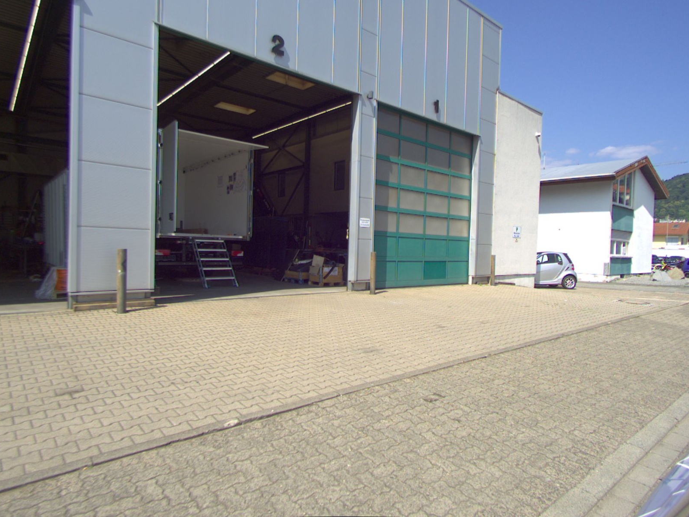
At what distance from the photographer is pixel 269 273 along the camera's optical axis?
14874 millimetres

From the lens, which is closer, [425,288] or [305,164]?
[425,288]

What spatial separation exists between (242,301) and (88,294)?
2.64 metres

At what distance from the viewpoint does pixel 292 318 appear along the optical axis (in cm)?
713

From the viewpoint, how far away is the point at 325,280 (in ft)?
38.7

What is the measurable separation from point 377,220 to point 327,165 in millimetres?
11173

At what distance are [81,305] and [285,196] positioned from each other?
18.5 metres

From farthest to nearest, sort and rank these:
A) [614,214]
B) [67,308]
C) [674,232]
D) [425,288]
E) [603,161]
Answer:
1. [674,232]
2. [603,161]
3. [614,214]
4. [425,288]
5. [67,308]

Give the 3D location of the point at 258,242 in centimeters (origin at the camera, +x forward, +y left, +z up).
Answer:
(1510, 303, 54)

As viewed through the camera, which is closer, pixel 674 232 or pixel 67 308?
pixel 67 308

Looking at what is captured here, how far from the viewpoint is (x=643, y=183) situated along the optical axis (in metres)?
25.3

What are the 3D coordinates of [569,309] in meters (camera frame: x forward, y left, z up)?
(9.94, -5.24, -1.15)

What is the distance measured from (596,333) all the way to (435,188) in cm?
650

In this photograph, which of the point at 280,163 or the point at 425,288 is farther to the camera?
the point at 280,163

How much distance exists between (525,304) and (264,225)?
8.65m

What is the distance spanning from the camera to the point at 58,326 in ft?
19.1

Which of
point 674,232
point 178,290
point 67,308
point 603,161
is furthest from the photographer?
point 674,232

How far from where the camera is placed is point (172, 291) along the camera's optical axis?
9.84 meters

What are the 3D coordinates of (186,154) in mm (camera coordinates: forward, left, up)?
(13168, 4863, 3086)

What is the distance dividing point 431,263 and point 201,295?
6830mm

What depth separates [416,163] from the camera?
12.3 meters

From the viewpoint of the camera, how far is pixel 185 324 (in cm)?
634

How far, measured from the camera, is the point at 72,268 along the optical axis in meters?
6.56
